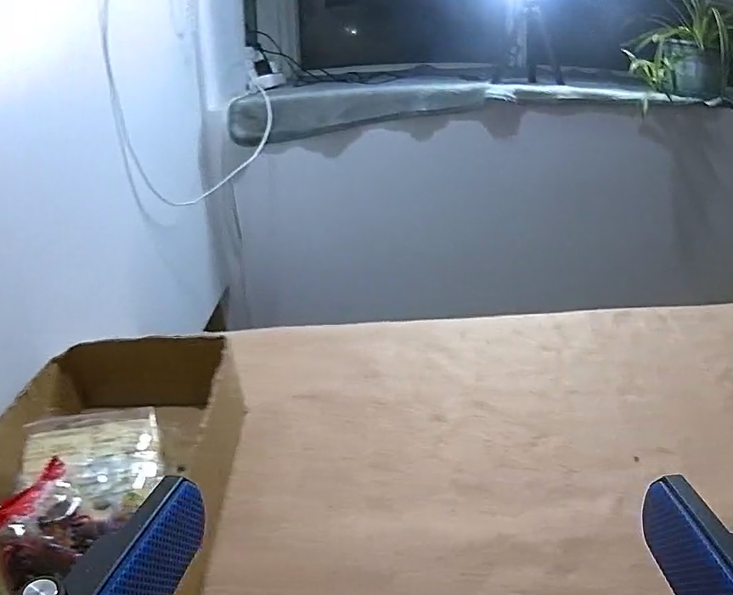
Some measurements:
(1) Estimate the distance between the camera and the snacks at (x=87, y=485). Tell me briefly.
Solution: Close to 26.6 centimetres.
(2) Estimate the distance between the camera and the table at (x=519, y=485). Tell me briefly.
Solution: About 30.7 centimetres.
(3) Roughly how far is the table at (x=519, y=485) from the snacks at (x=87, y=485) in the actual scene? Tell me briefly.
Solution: 26.9 centimetres
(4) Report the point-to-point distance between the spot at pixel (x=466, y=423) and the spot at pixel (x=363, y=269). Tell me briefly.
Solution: Around 58.2 centimetres.
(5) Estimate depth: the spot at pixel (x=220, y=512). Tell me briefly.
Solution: Close to 30.7 centimetres.
